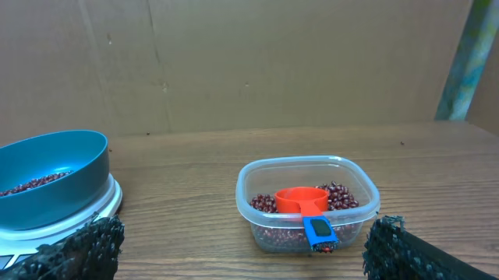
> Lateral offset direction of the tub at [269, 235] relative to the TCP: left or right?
Right
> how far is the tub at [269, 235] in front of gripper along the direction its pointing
5.3 in
